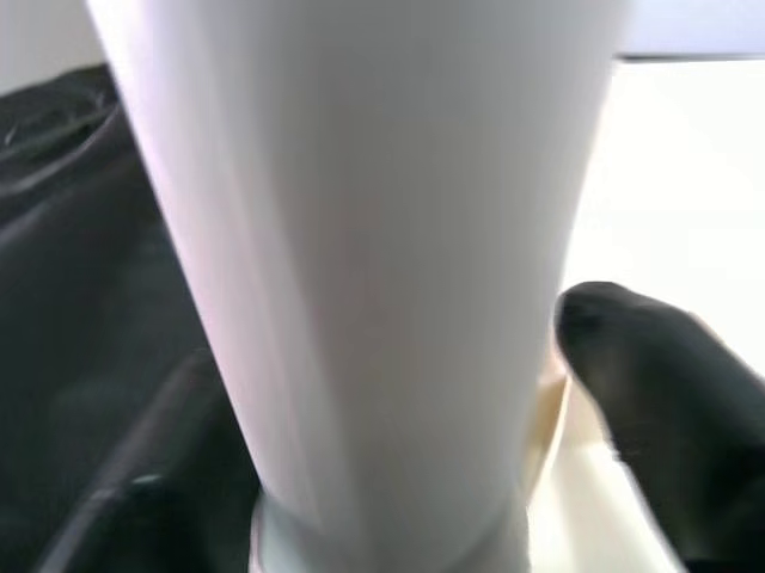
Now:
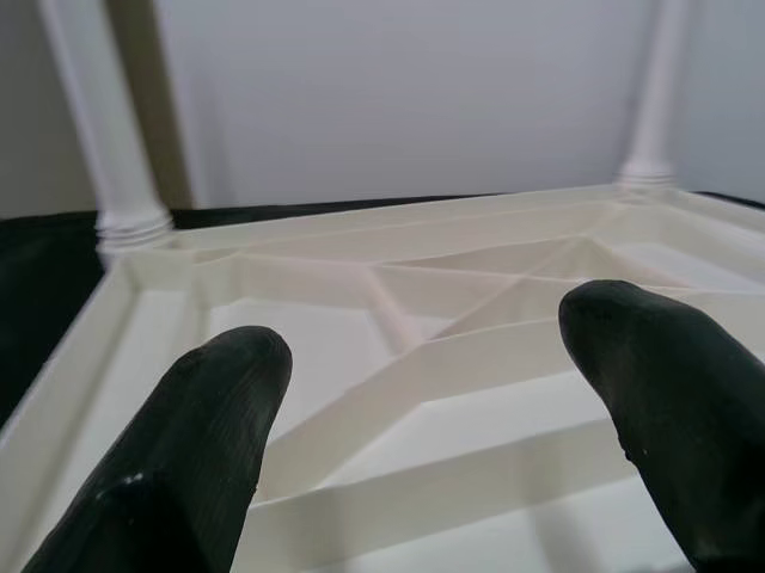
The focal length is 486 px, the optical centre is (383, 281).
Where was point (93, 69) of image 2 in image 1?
out of view
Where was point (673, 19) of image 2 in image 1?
out of view
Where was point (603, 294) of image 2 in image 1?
on the gripper
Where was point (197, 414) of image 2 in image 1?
on the gripper
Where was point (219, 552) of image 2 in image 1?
on the gripper
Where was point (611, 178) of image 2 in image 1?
out of view
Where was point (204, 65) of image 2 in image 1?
out of view
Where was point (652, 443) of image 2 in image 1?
on the gripper
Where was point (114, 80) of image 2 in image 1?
out of view
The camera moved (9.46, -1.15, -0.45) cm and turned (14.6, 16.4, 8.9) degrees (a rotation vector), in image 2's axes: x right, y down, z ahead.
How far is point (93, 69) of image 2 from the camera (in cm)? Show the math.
In image 1: out of view, so can't triangulate
Depth by eye ~ 30.7 cm
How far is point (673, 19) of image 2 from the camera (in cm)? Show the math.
In image 1: out of view, so can't triangulate
Depth by eye ~ 45.3 cm
